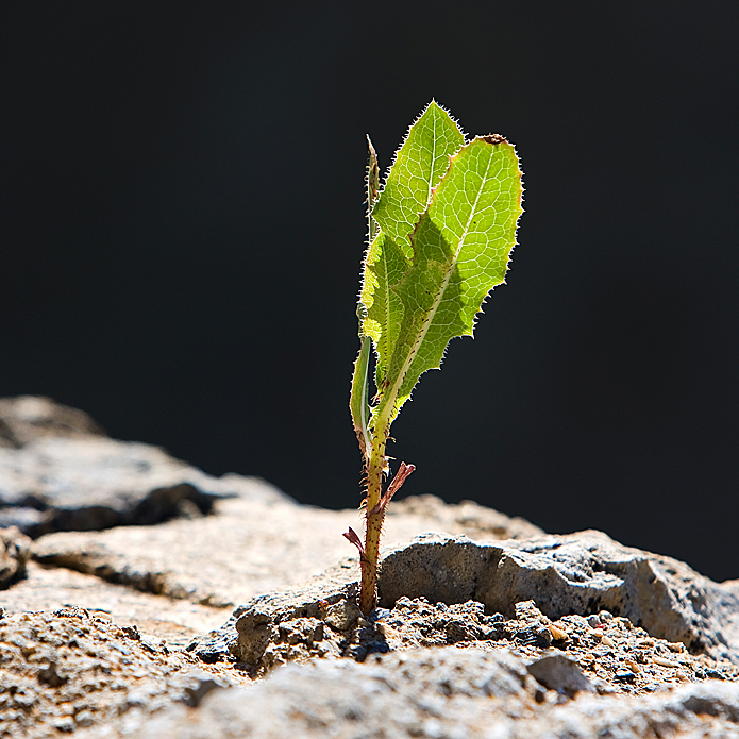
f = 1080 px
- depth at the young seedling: 16.8 cm
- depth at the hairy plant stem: 17.0 cm
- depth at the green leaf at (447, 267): 16.8 cm
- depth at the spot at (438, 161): 16.4 cm
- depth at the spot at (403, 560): 18.0 cm
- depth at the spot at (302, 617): 17.2 cm
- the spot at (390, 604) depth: 17.6 cm
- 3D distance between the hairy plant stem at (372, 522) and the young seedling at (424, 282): 3.8 cm
